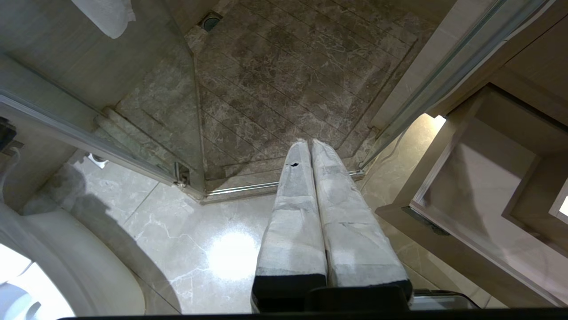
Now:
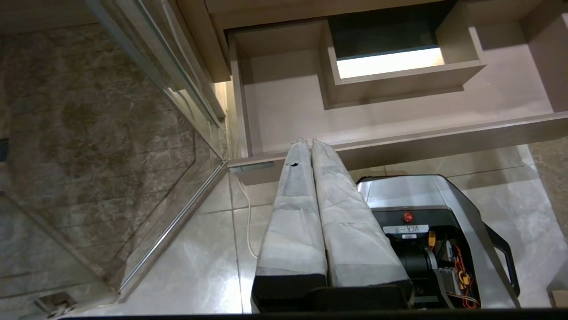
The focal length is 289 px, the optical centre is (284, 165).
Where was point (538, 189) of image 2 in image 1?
out of view
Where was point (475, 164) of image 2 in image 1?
out of view
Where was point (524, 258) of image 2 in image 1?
out of view
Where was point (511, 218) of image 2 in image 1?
out of view
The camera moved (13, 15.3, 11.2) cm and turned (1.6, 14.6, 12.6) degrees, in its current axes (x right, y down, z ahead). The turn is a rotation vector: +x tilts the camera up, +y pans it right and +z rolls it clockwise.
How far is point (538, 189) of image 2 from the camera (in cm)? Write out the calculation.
Same point in image 1: out of view, so can't triangulate
Depth by eye: about 105.2 cm
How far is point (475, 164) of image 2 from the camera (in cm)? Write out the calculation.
Same point in image 1: out of view, so can't triangulate
Depth by eye: about 108.9 cm
